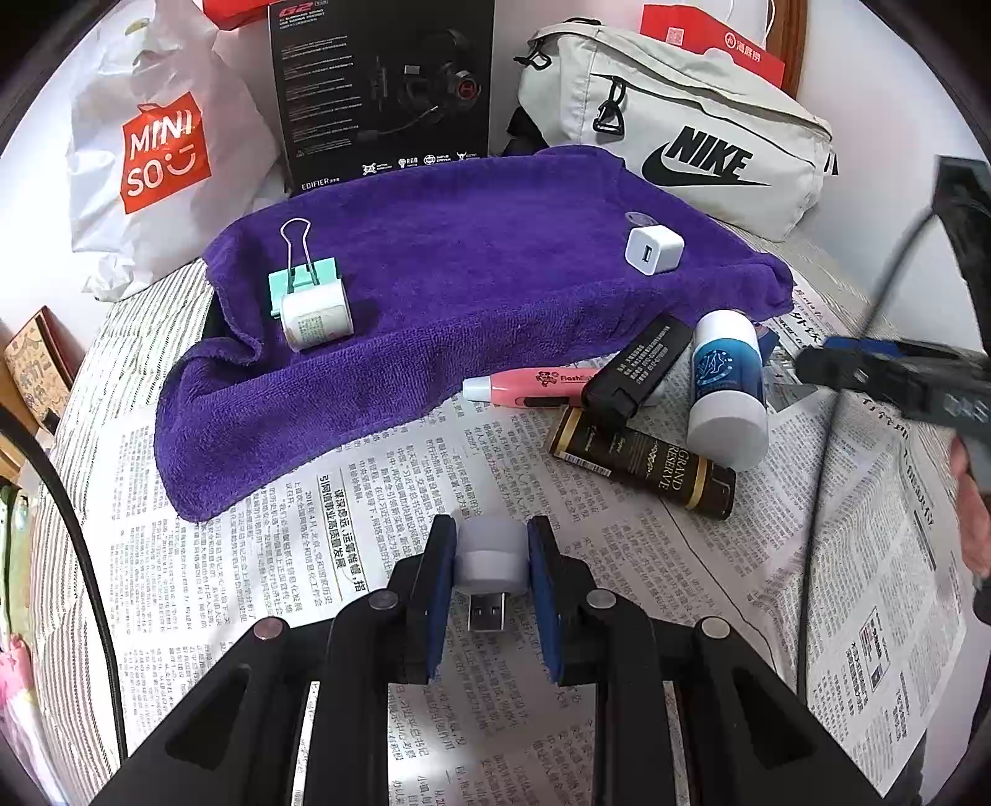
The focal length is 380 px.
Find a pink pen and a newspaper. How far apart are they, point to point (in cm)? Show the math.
Pink pen: at (532, 385), depth: about 15.2 cm
Newspaper: at (247, 558), depth: about 11.7 cm
Offset across the image: about 12.7 cm
Depth offset = 15.2 - 11.7 = 3.5 cm
Straight-line distance = sqrt(offset across the image^2 + depth offset^2) = sqrt(12.7^2 + 3.5^2) = 13.2 cm
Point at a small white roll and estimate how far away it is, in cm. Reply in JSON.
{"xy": [316, 314], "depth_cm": 15.4}
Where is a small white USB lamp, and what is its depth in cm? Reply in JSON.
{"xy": [489, 553], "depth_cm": 10.3}
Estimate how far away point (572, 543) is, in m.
0.127
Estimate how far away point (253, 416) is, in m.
0.118
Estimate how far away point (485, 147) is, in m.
0.328
